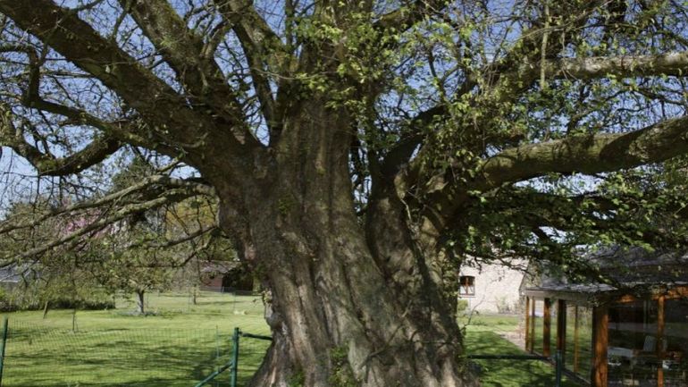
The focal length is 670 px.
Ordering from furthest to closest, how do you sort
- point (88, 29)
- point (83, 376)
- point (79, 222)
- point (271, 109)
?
point (83, 376)
point (79, 222)
point (271, 109)
point (88, 29)

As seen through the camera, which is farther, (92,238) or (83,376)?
(83,376)

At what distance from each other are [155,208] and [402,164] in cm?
402

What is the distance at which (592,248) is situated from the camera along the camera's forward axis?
8281 millimetres

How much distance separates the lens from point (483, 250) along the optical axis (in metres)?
9.52

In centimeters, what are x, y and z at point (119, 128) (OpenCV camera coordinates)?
(-249, -72, 741)

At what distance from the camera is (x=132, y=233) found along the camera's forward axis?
1106 cm

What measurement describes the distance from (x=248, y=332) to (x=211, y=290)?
3178cm

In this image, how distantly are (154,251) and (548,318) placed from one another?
17.2 meters

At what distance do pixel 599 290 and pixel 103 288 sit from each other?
405 inches

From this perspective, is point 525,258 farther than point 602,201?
Yes

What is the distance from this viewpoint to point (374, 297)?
7.53 meters

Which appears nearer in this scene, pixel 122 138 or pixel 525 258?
pixel 122 138

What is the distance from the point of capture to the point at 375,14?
313 inches

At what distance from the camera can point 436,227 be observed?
8.66 m

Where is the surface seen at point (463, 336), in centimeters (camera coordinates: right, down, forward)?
(156, 187, 877)

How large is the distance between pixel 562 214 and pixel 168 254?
9.78m

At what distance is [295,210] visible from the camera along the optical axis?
7676 mm

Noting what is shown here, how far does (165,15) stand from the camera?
7.77 m

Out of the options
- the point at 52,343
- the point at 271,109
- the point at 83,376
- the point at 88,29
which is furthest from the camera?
the point at 52,343

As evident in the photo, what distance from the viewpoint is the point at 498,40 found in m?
7.93

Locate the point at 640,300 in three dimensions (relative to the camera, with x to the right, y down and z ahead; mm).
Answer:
(6932, 2509, 15648)

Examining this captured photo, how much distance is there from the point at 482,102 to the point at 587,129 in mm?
1881
